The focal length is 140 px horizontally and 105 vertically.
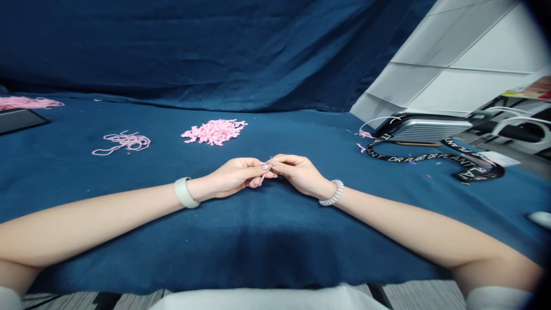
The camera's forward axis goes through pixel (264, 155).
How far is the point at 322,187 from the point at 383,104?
0.539 m

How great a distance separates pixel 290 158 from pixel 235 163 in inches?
3.88

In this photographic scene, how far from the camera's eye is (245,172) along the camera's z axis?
21.5cm

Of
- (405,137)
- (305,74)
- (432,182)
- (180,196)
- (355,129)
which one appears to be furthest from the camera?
(355,129)

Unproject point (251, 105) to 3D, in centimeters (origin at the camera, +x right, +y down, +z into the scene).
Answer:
(-5.2, -26.5, 54.6)

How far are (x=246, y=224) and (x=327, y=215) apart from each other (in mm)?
139

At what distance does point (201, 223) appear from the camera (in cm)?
20.7

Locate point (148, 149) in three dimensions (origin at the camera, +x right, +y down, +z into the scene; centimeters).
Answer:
(-28.6, -1.6, 33.4)

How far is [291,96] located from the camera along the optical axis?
0.553 m

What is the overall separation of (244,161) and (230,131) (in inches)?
8.02

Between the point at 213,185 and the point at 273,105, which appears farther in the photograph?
the point at 273,105

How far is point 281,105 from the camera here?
1.916 feet

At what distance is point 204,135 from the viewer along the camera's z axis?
0.380 m

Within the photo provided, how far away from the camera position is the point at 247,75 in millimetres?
496

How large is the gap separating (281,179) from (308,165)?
0.077 meters

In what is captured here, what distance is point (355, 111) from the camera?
650 millimetres

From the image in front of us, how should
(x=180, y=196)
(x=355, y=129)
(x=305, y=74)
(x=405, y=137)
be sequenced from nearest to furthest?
(x=180, y=196) < (x=405, y=137) < (x=305, y=74) < (x=355, y=129)

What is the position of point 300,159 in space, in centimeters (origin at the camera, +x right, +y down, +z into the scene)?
(6.4, 1.0, 24.4)

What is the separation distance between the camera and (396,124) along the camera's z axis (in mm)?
404

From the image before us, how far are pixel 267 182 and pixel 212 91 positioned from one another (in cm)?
54.2

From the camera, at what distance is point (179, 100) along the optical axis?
0.572 metres

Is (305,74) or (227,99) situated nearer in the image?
(305,74)
